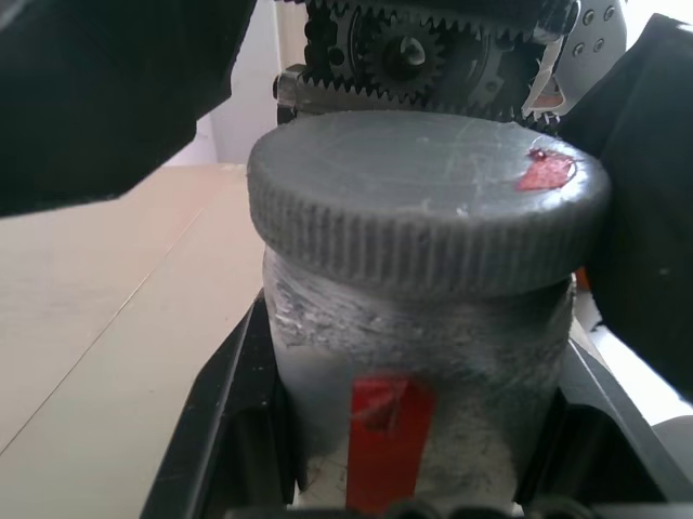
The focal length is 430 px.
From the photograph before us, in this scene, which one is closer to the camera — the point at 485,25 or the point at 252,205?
the point at 252,205

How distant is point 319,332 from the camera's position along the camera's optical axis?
0.06 m

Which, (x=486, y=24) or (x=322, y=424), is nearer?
(x=322, y=424)

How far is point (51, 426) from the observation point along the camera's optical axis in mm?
272

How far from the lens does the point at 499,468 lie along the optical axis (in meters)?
0.06

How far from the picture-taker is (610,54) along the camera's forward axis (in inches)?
7.33

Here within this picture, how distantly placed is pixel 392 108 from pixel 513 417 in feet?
0.21

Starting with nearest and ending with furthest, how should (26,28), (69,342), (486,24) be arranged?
(26,28), (486,24), (69,342)

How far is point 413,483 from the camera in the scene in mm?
62

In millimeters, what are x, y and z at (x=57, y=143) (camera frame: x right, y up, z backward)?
(-42, 17, -61)

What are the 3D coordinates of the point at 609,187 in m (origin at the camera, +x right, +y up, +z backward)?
(0.036, 0.010, -0.058)

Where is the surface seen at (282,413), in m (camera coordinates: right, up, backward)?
(-0.010, -0.023, -0.063)

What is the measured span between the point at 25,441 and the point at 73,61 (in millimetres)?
296

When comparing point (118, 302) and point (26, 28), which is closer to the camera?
point (26, 28)

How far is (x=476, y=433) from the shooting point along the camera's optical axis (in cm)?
5.9

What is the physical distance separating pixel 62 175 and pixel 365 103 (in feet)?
0.19

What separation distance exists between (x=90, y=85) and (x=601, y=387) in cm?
9.0

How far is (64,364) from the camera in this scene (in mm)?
321

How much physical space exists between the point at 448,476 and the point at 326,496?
2.0cm

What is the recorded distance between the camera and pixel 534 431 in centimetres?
6.3

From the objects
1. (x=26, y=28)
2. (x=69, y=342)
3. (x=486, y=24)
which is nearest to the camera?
(x=26, y=28)

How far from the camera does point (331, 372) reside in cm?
5.7

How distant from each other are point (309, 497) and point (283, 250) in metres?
0.04
